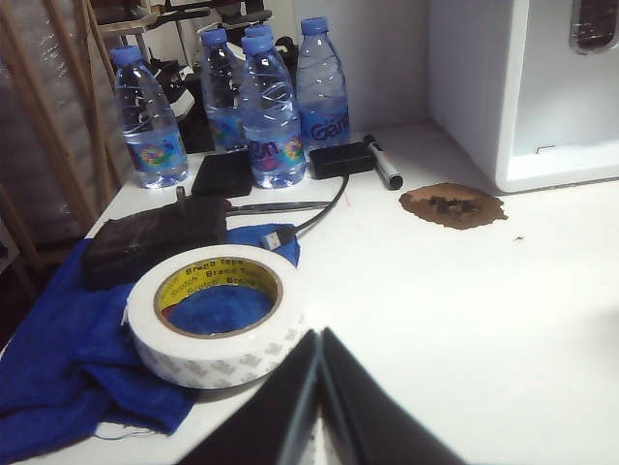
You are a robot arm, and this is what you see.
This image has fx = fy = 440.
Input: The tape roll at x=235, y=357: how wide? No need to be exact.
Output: 11 cm
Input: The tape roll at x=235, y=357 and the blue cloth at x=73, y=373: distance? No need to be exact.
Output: 12 cm
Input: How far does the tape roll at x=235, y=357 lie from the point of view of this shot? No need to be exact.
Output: 27 cm
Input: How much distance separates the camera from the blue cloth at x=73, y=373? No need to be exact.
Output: 29 cm
